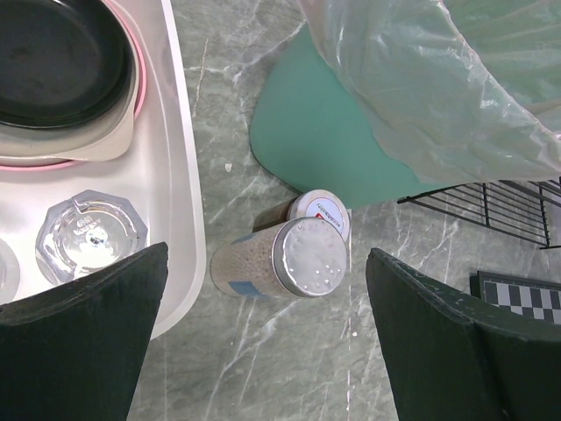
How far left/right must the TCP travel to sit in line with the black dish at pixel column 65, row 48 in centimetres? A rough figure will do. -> The TCP must translate sideways to align with the black dish at pixel column 65, row 48, by 18 cm left.
